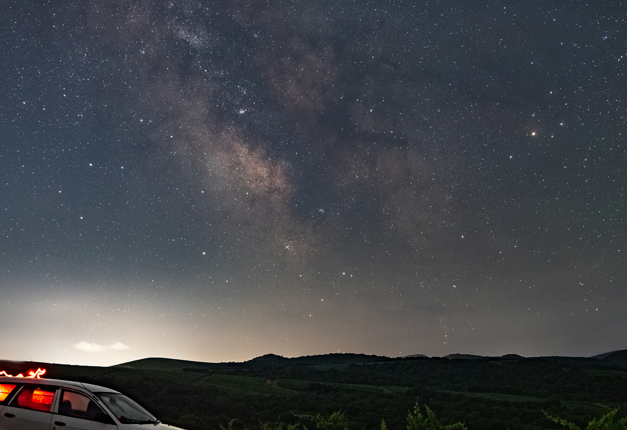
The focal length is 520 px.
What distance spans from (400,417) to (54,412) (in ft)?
229

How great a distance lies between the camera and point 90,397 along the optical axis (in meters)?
9.93

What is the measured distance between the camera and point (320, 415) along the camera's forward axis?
2381cm

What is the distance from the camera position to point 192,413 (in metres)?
57.1

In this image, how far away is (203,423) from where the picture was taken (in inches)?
1616

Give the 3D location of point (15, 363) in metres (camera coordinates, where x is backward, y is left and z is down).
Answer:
(-23.94, 13.73, 6.88)

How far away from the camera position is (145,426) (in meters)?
9.58

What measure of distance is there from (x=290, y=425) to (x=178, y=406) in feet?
161

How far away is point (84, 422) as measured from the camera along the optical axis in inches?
380

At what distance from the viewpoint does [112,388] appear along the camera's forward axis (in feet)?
37.3

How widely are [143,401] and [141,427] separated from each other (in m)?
56.3

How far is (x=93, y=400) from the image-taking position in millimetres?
9880

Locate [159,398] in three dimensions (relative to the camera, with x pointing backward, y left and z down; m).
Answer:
(-67.80, 20.26, 24.29)

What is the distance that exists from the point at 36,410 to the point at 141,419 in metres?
1.94

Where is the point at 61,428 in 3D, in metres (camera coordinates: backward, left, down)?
(-9.65, 4.71, 4.00)

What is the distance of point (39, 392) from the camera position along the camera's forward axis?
10.1 meters
